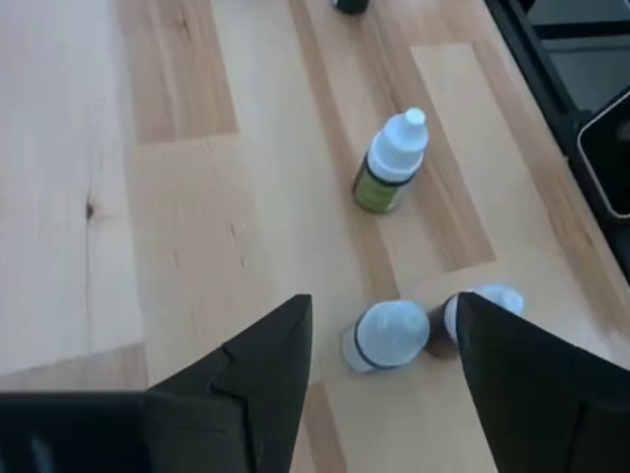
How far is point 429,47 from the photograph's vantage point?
0.670 ft

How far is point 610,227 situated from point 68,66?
23.4 cm

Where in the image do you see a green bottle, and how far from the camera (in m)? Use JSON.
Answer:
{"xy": [389, 162], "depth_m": 0.138}

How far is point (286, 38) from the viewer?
196 mm

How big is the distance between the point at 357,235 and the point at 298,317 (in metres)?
0.076

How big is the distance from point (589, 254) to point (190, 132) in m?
0.171

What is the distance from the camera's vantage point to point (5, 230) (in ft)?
0.492

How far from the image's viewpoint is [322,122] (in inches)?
7.09

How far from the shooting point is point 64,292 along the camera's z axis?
0.472 feet

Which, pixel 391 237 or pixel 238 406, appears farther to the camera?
pixel 391 237

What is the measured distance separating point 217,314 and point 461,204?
10.5 centimetres

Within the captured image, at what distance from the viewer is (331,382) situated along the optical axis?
0.140 meters

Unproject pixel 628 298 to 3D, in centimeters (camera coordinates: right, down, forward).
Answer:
(12.9, 2.6, 16.3)

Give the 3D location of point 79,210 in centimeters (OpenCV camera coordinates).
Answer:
(-8.2, -0.9, 15.5)

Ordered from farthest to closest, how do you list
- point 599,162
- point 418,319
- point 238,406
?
point 599,162
point 418,319
point 238,406

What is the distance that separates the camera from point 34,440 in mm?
37

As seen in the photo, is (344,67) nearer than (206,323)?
No

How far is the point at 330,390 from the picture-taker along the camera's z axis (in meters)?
0.139
